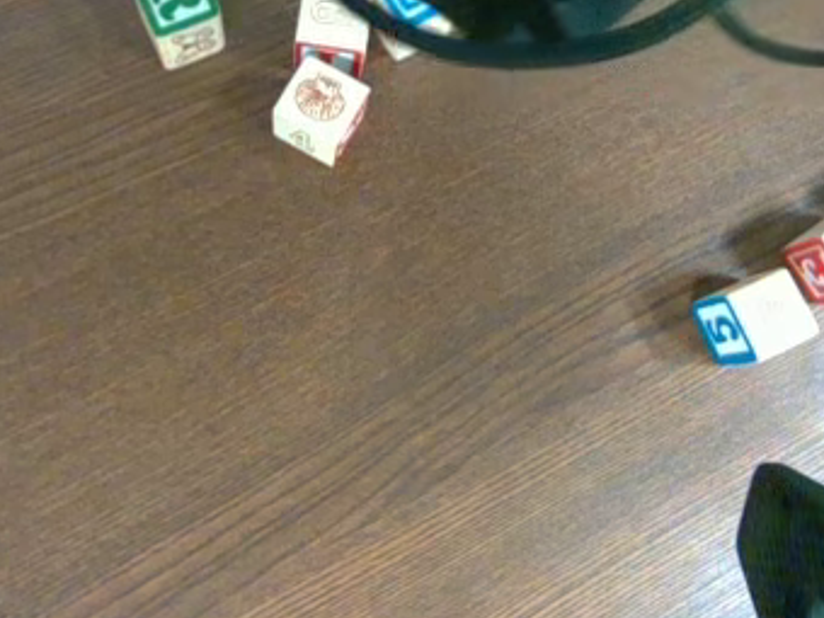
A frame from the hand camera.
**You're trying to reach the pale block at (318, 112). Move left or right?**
Left, I think.

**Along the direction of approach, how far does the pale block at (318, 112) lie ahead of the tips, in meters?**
0.240 m or so.

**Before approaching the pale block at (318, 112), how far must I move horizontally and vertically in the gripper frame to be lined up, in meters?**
Move the gripper 0.017 m left and 0.025 m down.

